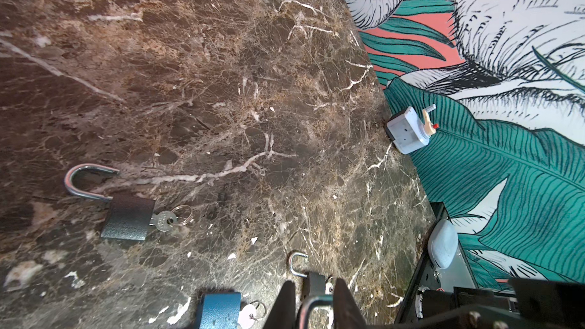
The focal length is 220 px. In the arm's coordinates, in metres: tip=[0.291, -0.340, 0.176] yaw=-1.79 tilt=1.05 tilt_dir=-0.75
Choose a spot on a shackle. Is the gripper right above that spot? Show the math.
Shackle: pixel (300, 319)
Spot straight below the gripper: (309, 292)
Offset right in the image ≈ -0.009 m
Offset up in the image ≈ -0.007 m
Image right, in the arm's axes = (cos(yaw), sin(yaw)) = (cos(-1.79), sin(-1.79)) = (-0.217, -0.976)
Image up, in the arm's axes = (-sin(yaw), cos(yaw)) = (0.976, -0.217)
Move = offset right × image right + offset up × image up = -0.009 × (-0.217, -0.976) + (-0.007) × (0.976, -0.217) = (-0.005, 0.010) m
Goal = tip + move = (0.291, -0.340) + (-0.005, 0.010) = (0.286, -0.330) m
Length of the move = √((-0.005)² + 0.010²) = 0.011 m
Lined up (within 0.02 m)? 0.011 < 0.02, so yes
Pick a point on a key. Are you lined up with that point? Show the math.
Key: pixel (164, 221)
Spot straight below the gripper: (309, 292)
Offset right in the image ≈ -0.033 m
Offset up in the image ≈ 0.043 m
Image right, in the arm's axes = (cos(yaw), sin(yaw)) = (cos(-1.79), sin(-1.79)) = (-0.217, -0.976)
Image up, in the arm's axes = (-sin(yaw), cos(yaw)) = (0.976, -0.217)
Move = offset right × image right + offset up × image up = -0.033 × (-0.217, -0.976) + 0.043 × (0.976, -0.217) = (0.049, 0.023) m
Goal = tip + move = (0.291, -0.340) + (0.049, 0.023) = (0.340, -0.317) m
Length of the move = √(0.049² + 0.023²) = 0.054 m
Lined up (within 0.02 m)? 0.054 ≥ 0.02, so no
